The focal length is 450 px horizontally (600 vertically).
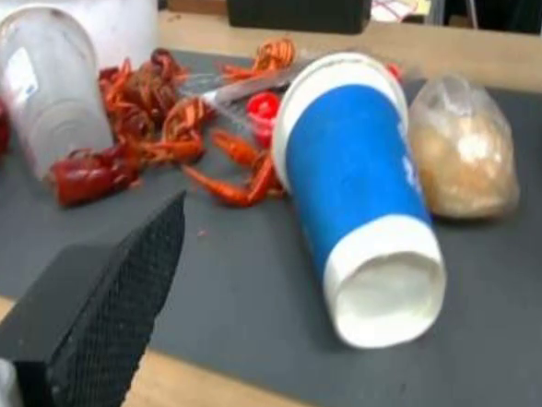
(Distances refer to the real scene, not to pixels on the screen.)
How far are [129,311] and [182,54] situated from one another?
57.0cm

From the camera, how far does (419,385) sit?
0.679ft

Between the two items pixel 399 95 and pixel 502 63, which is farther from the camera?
pixel 502 63

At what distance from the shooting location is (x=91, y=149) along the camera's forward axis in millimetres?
360

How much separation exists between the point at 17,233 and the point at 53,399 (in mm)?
294

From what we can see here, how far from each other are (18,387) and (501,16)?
264.4 centimetres

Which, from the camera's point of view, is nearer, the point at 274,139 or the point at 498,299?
the point at 498,299

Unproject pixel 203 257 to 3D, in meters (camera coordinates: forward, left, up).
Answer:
(0.297, 0.042, -0.026)

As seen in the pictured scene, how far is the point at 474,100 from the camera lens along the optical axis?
11.09 inches

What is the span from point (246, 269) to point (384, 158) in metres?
0.104

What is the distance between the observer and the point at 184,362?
236 mm

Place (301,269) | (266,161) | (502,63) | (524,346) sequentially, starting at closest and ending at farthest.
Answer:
(524,346) → (301,269) → (266,161) → (502,63)

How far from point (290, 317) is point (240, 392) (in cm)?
4.5

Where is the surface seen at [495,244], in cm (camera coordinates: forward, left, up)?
(27.7, -14.7, -2.0)

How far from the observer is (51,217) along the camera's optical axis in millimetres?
345

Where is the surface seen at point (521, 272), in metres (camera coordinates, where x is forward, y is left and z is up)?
(0.254, -0.152, -0.032)

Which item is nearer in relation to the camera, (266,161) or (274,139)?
(274,139)

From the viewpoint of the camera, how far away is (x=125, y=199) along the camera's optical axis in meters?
0.354

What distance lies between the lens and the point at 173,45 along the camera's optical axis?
682 mm

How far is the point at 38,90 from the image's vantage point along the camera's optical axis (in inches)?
13.84

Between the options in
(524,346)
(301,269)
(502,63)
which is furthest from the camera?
(502,63)

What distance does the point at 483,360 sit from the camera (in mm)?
212

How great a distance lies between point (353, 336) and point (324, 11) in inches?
21.54
